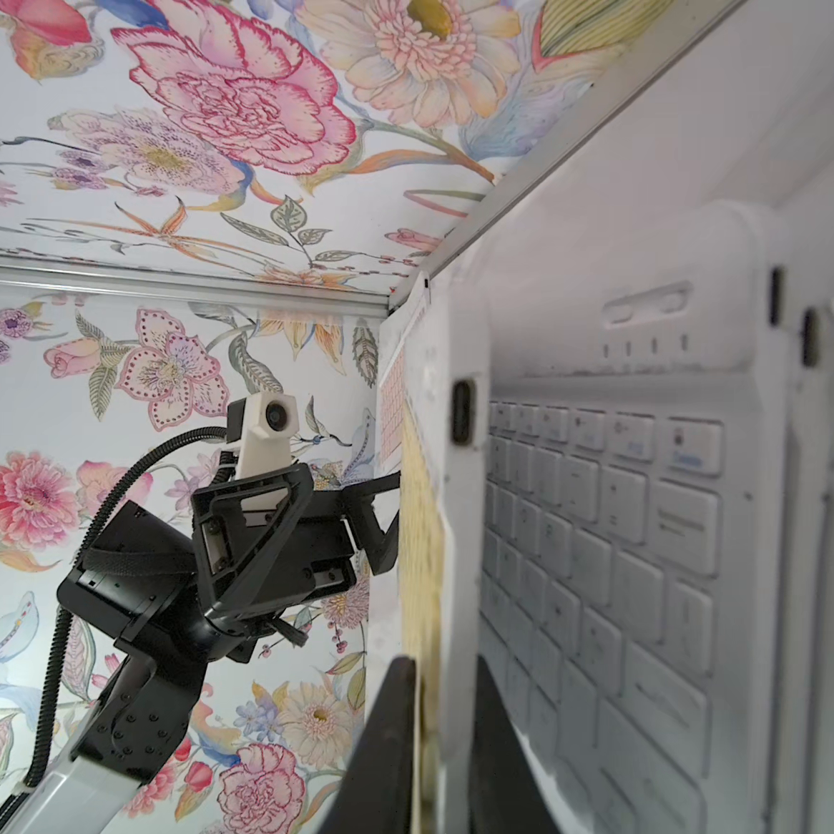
Is the gripper lined up with the white-keyed keypad near column 594, row 534 to within 20 mm? Answer yes or no.
No.
From the tips of the fingers, how far forward along the approach axis is the white-keyed keypad near column 594, row 534 in mm? Number only.
31
